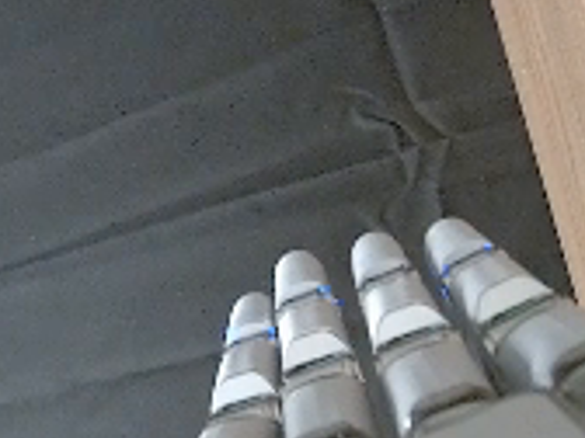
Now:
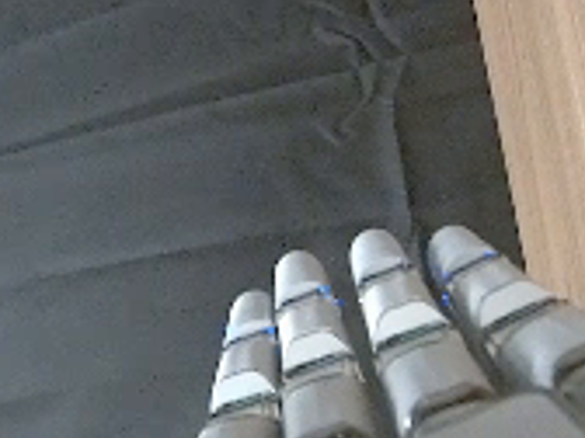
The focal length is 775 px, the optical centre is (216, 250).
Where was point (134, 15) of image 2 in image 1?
[168, 112]
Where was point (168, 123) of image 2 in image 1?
[208, 219]
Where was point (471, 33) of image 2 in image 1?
[514, 111]
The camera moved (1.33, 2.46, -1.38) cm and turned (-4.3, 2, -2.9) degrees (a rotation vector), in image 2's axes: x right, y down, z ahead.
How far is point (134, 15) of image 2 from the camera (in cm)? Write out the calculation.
Same point in image 1: (168, 112)
Lens distortion: small, but non-square pixels can throw off triangulation
Estimated depth ≈ 63.8 cm
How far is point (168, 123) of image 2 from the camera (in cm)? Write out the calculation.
Same point in image 1: (208, 219)
Lens distortion: small, but non-square pixels can throw off triangulation
Estimated depth ≈ 61.9 cm
